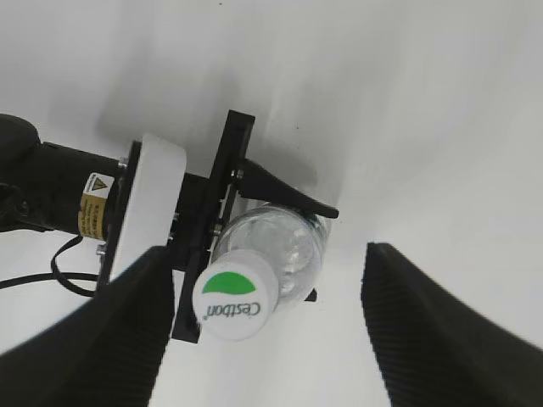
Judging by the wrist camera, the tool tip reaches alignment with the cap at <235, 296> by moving down.
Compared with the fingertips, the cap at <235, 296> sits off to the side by 1.2 centimeters to the left.
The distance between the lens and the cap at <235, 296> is 14.9 centimeters.
